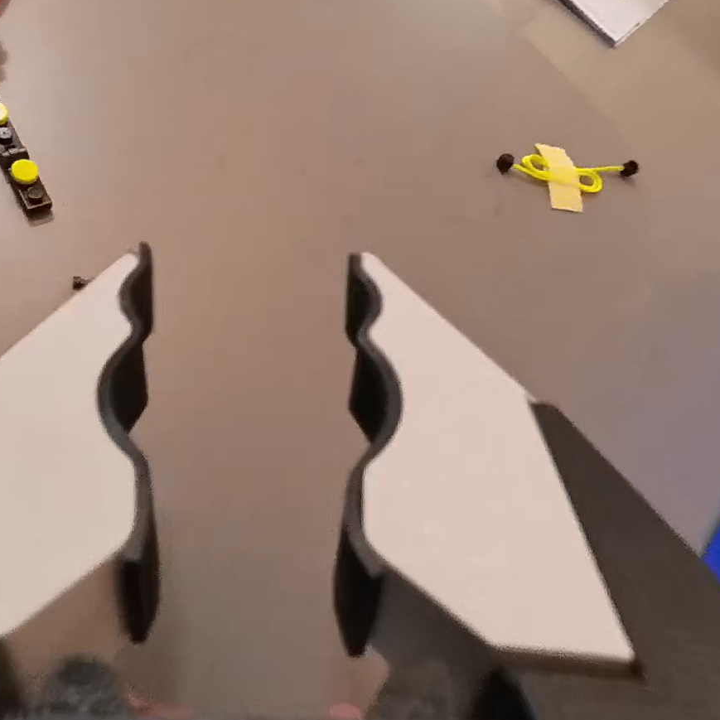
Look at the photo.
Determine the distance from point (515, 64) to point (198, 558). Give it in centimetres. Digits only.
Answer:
27.2
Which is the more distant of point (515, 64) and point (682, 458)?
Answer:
point (515, 64)
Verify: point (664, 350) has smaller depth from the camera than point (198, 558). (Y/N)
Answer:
N
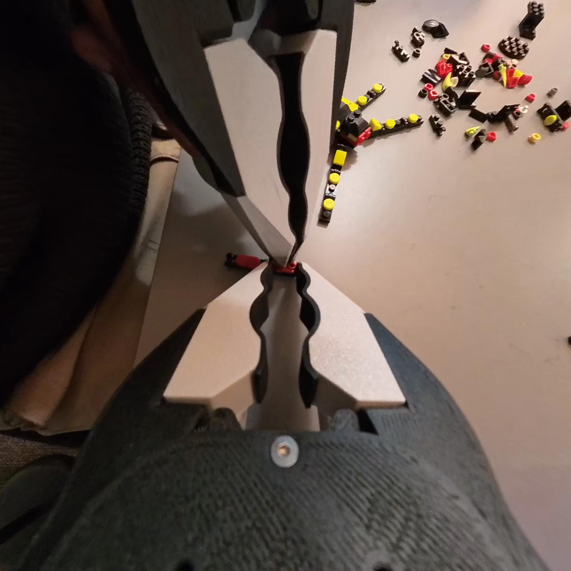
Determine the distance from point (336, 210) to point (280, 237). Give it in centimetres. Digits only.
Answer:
8.2
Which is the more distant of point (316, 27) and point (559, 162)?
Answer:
point (559, 162)
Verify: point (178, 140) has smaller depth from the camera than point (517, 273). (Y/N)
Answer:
Y
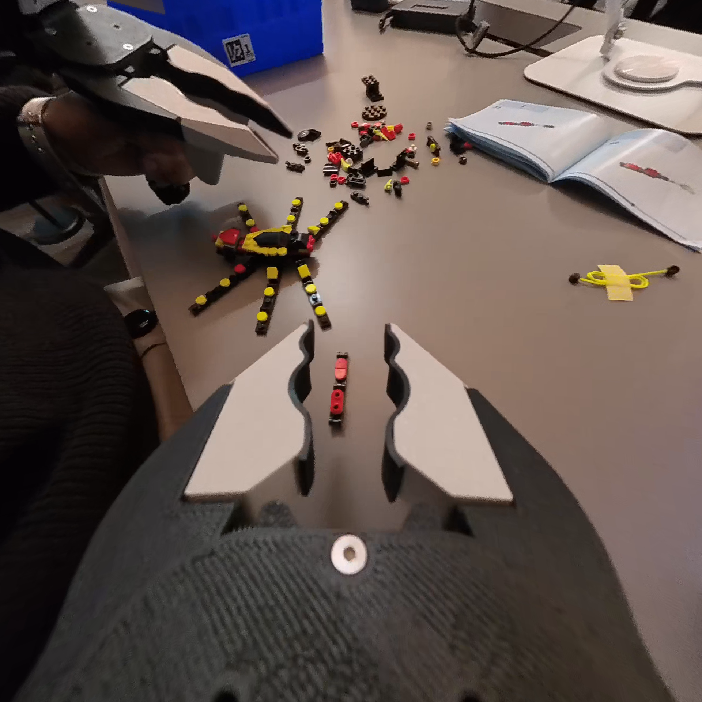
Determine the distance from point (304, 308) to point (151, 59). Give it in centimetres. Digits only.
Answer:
21.1
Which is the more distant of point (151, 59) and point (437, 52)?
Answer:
point (437, 52)
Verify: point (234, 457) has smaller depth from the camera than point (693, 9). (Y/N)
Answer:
Y
